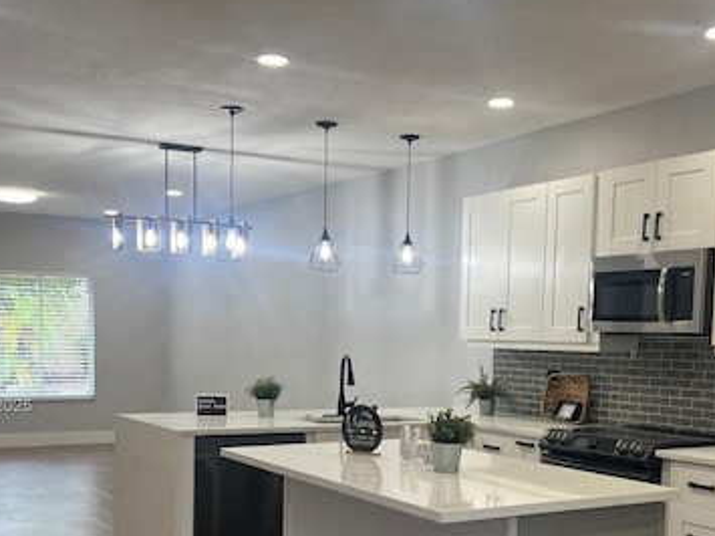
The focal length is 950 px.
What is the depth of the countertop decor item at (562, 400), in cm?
558.4
